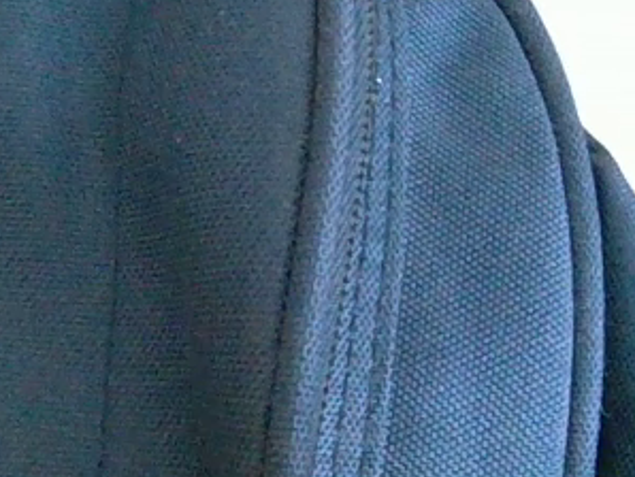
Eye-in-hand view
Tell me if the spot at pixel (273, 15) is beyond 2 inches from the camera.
yep
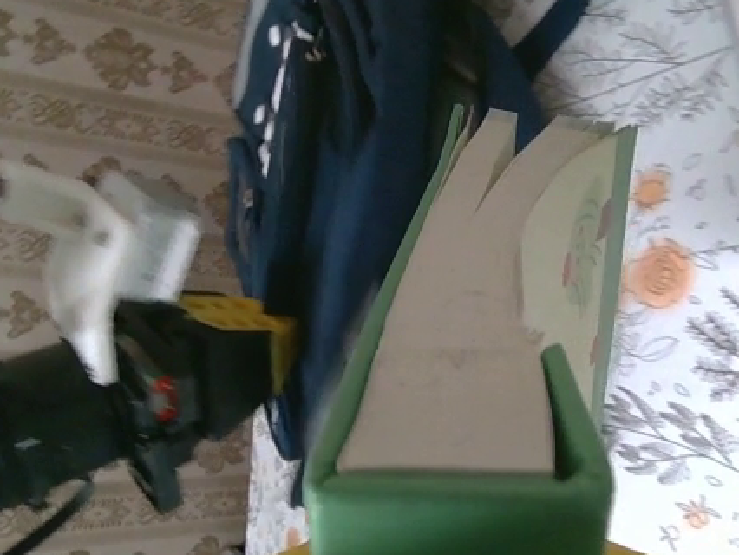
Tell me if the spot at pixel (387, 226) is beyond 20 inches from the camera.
nope
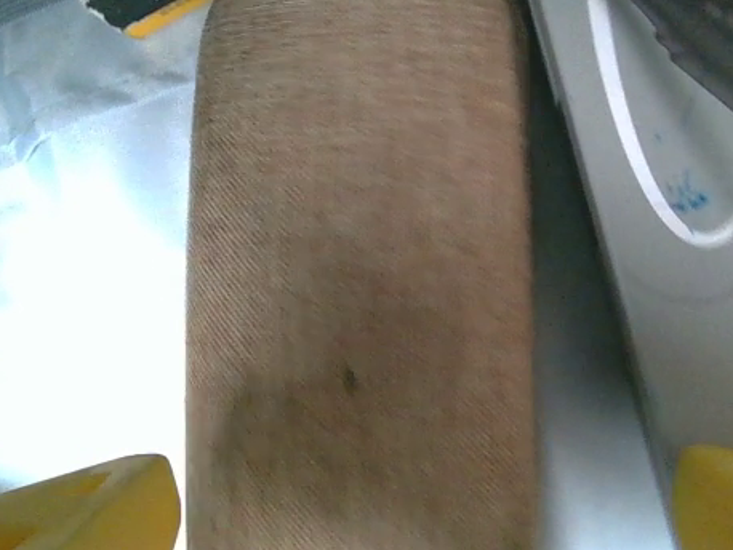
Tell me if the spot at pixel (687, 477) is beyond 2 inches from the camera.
yep
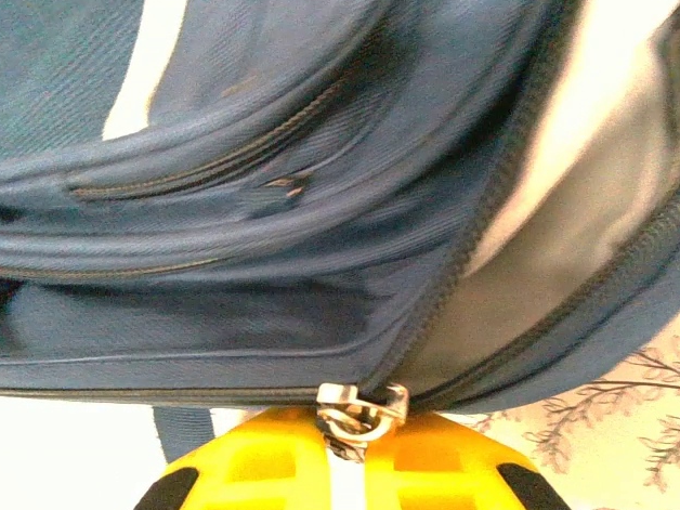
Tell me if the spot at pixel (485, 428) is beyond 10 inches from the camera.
nope
